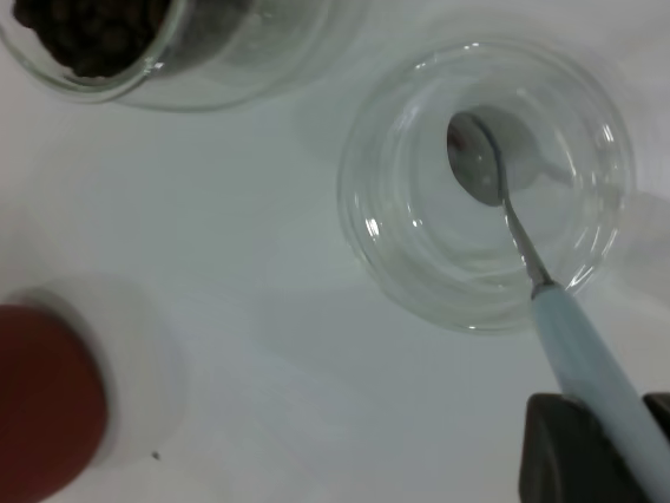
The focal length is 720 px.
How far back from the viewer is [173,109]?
0.935 ft

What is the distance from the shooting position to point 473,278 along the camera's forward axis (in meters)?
0.235

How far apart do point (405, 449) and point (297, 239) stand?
87 millimetres

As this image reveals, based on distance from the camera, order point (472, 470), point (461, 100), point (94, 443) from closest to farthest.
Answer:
point (461, 100) → point (472, 470) → point (94, 443)

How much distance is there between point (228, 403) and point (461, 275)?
4.92 inches

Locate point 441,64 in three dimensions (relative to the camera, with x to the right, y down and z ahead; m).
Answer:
(0.033, -0.058, 0.226)

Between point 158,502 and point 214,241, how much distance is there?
140 mm

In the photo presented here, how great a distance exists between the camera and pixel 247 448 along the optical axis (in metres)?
0.306

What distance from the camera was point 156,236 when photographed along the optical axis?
12.06 inches

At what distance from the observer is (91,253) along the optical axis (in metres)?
0.329

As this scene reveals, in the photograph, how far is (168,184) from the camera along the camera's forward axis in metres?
0.296

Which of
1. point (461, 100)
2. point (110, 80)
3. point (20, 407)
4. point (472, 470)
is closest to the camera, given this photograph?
point (110, 80)

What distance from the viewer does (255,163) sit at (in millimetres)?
271

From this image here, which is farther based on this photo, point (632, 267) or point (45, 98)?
point (45, 98)

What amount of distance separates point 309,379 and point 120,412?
0.116m

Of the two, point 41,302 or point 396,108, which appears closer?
point 396,108

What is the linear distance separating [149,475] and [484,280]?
0.201 m

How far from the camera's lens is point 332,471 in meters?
0.284

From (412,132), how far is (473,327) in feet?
0.222

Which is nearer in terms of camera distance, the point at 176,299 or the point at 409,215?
the point at 409,215

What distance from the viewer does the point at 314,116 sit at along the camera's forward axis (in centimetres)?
25.3

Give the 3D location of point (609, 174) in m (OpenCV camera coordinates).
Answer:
(0.078, -0.022, 0.207)

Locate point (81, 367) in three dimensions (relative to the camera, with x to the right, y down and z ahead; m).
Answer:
(-0.117, 0.054, 0.331)
